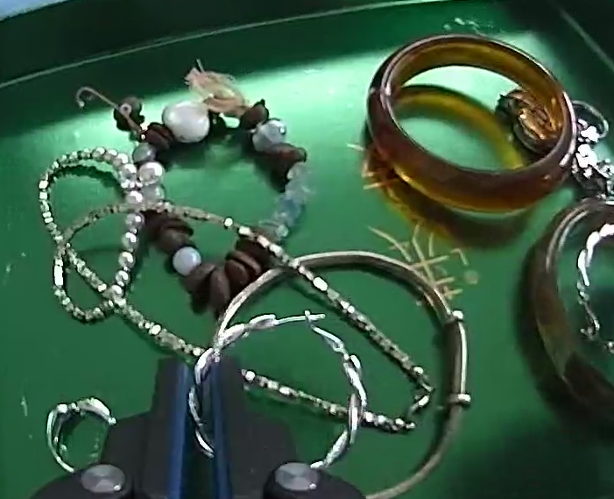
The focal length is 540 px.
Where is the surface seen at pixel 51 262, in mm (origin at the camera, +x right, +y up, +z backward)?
(-77, -4, -150)

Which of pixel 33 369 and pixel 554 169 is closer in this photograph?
pixel 33 369

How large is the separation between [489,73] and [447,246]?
92 mm

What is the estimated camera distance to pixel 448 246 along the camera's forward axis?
0.16 meters

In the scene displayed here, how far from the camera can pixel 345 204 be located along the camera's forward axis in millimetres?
168

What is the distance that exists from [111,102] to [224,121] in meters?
0.04

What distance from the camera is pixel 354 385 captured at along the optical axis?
0.450 ft

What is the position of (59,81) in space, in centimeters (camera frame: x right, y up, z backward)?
(-9.6, 6.8, -19.0)

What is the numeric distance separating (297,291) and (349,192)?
39mm

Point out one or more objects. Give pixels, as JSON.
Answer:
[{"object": "twisted silver hoop earring", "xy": [346, 386]}, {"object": "small silver ring", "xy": [74, 414]}, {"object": "beaded bracelet", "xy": [197, 201]}, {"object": "amber bangle", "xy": [469, 130]}, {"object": "thin silver bangle", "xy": [448, 331]}, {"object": "silver chain", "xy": [102, 253]}]

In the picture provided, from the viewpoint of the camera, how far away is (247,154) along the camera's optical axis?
0.18 meters

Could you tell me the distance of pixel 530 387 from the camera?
0.14 meters

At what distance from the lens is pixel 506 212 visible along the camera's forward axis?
0.17 meters

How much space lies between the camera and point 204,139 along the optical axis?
0.584ft

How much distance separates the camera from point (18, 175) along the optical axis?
0.546ft

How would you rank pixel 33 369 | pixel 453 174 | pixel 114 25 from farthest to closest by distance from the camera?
pixel 114 25 → pixel 453 174 → pixel 33 369

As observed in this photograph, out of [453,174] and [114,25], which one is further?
[114,25]

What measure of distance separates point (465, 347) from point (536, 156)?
83 millimetres
